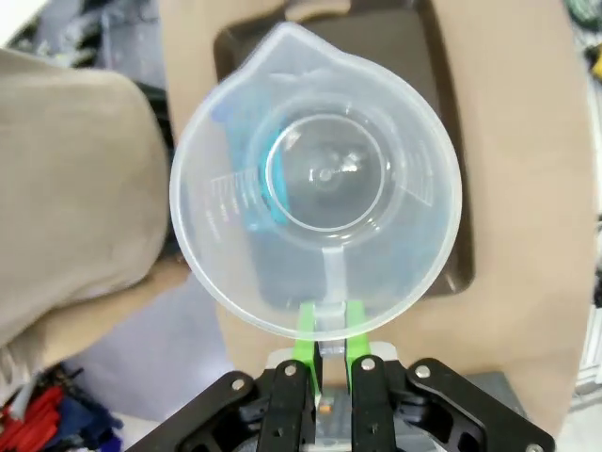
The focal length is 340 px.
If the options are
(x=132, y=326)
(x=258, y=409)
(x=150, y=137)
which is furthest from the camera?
(x=132, y=326)

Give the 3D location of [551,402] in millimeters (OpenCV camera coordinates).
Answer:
(443, 305, 438)

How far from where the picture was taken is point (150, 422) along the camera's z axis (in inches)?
79.51

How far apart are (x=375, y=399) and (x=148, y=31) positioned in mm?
1759

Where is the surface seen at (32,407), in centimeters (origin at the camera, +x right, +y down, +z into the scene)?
(-189.8, 122.9, 160.3)

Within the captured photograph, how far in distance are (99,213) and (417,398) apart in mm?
432

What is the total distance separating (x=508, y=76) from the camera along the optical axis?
351 mm

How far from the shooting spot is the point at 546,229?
1.261 feet

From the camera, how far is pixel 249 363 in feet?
1.752

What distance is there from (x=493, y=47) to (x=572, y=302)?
1.258 feet

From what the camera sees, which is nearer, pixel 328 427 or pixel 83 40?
pixel 328 427

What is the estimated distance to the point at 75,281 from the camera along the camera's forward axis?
1.228ft

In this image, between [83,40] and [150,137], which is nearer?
[150,137]

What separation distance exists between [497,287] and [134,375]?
219.4 centimetres

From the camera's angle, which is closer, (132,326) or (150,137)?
(150,137)

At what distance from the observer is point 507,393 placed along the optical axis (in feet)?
1.280

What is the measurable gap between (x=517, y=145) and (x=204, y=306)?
5.028ft

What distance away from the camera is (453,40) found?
0.356 meters

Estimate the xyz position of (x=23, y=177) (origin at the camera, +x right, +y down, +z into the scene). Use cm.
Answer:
(-30.7, -5.9, 28.2)

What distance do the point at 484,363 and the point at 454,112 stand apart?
36.7 cm

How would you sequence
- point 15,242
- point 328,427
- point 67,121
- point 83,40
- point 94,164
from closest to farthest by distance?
point 15,242, point 67,121, point 94,164, point 328,427, point 83,40

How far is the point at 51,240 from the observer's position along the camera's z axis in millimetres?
322

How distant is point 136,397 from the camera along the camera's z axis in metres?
1.971
